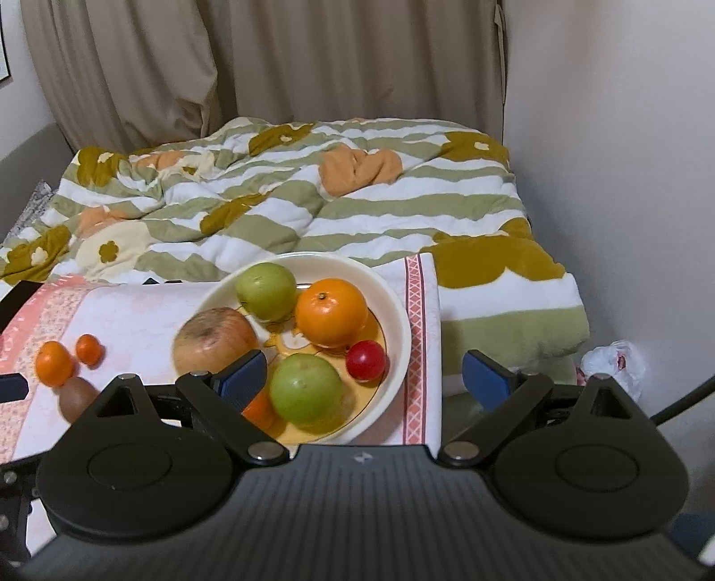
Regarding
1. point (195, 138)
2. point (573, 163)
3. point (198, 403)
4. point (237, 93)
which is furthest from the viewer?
point (195, 138)

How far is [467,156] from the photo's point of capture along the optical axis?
2.844 ft

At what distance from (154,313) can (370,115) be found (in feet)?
3.93

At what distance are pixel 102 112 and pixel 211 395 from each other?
178.0 cm

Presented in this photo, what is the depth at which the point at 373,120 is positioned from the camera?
44.91 inches

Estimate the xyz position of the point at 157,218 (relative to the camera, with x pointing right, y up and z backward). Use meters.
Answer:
(-0.556, 0.152, -0.780)

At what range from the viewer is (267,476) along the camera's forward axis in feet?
0.16

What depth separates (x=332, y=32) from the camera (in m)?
1.02

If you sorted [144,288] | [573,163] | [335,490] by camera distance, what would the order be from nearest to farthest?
[335,490] → [144,288] → [573,163]

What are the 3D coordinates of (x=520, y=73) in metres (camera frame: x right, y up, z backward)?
(0.512, 0.649, -0.846)

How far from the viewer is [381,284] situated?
0.936 ft

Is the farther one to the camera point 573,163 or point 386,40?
point 386,40

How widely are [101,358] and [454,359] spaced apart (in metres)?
0.44

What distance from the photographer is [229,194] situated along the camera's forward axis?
85.2 centimetres

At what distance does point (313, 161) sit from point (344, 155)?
0.278 ft

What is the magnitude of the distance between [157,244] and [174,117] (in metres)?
0.80

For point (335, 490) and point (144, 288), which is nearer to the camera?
point (335, 490)

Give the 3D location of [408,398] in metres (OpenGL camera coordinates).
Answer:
(0.036, -0.093, -0.239)

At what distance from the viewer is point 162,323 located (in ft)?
1.05

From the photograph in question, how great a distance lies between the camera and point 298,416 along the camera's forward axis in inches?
8.21

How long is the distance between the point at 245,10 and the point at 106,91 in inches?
30.09

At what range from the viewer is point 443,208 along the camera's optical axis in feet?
2.32

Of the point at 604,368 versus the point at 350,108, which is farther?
the point at 350,108
